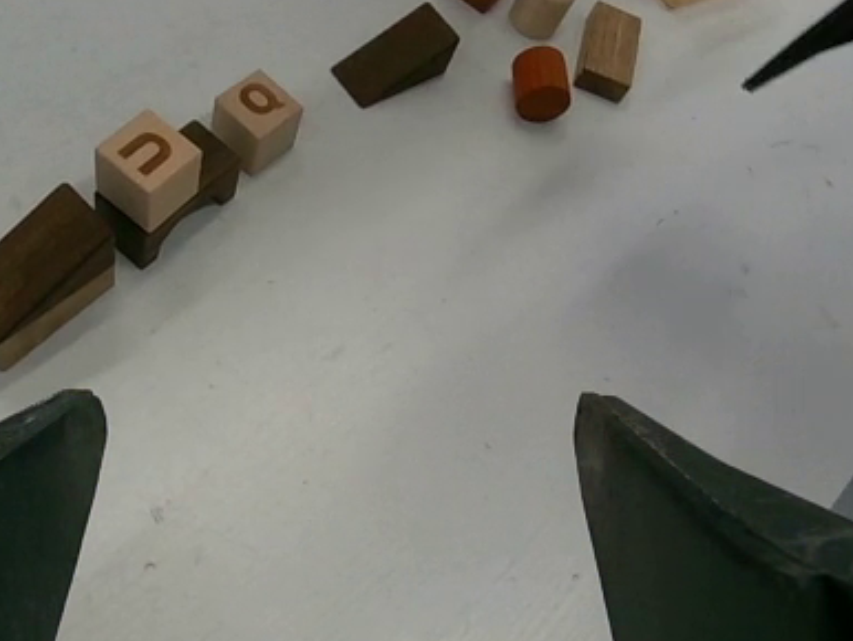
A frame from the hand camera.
### Were this image turned on its side counterclockwise, would the pale lettered cube at 144,164 be shown below or above the brown block at 608,47?
below

### Which way, rightward or leftward in the camera's view, must the pale lettered cube at 144,164 be slid to knock into the brown block at 608,47?
rightward

### Towing the pale lettered cube at 144,164 and the brown block at 608,47 away from the lens together, is the brown block at 608,47 the trailing one?
no

